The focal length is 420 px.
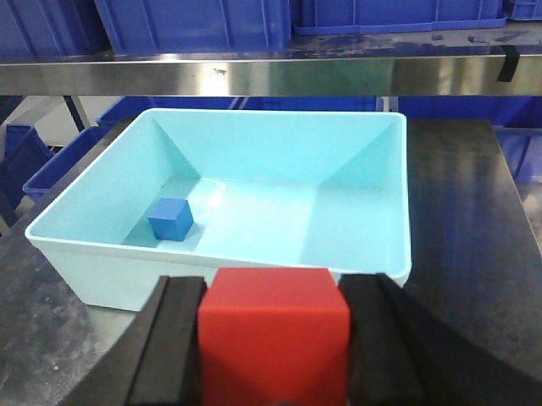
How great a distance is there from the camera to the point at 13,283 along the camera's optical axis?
453 millimetres

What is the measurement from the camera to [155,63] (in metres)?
0.668

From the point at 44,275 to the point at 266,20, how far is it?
0.474m

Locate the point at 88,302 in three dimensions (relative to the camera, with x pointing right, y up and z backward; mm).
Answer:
(-179, -112, -414)

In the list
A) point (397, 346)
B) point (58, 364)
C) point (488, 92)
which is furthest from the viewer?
point (488, 92)

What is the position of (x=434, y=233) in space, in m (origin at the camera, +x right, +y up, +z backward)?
(0.177, -0.048, -0.455)

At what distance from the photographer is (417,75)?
590 mm

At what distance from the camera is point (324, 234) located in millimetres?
464

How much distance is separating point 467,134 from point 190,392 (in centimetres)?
61.4

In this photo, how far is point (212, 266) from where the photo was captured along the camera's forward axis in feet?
1.067

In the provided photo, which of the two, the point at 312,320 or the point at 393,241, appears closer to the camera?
the point at 312,320

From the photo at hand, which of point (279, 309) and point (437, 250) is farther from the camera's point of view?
point (437, 250)

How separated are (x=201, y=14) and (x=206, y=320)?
66.7 cm

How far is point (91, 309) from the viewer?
0.413 m

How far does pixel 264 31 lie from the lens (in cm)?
66.8

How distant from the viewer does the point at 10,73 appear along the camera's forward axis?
0.733 m

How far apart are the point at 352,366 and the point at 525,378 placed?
0.033 meters

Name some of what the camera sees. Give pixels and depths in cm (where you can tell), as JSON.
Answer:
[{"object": "light blue tub", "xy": [246, 255]}, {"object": "red cube", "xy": [273, 334], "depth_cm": 9.3}, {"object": "blue cube", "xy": [171, 220], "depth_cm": 46.1}]
